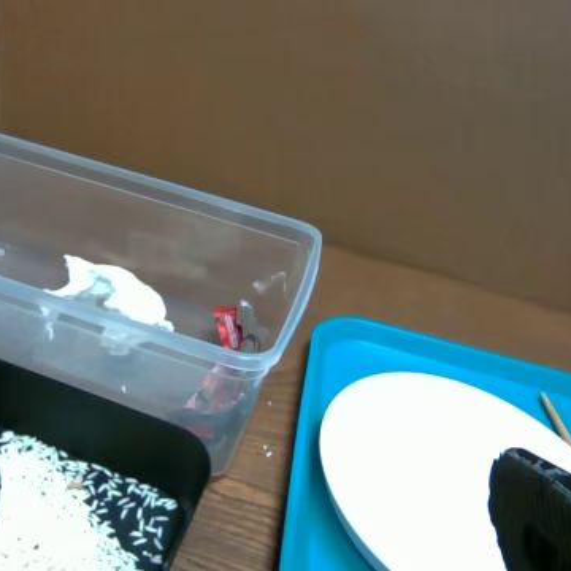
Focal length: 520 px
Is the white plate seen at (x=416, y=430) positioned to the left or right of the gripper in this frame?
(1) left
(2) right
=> 2
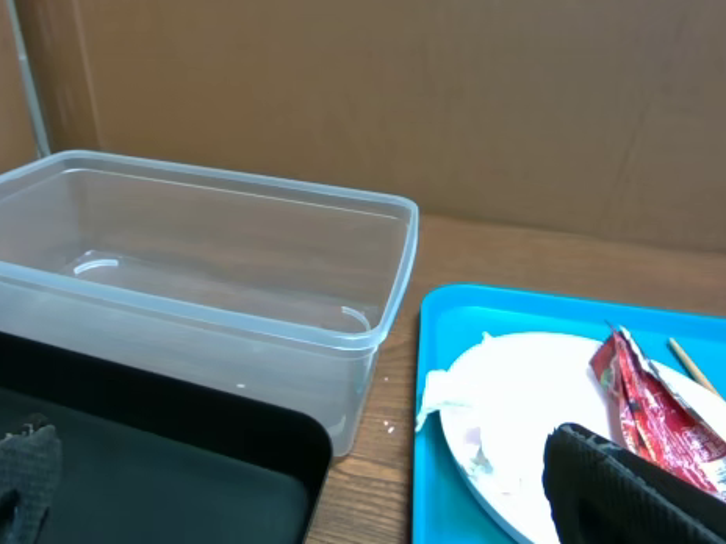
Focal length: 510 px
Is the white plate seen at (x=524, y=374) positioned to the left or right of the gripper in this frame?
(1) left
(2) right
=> 2
